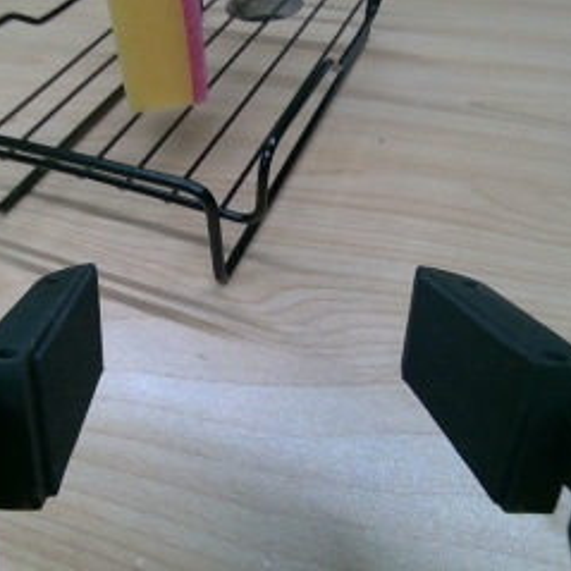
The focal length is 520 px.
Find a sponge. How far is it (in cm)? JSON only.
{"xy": [154, 22], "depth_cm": 17.3}
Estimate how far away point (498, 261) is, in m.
0.183
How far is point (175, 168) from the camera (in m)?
0.236
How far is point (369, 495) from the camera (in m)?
0.138
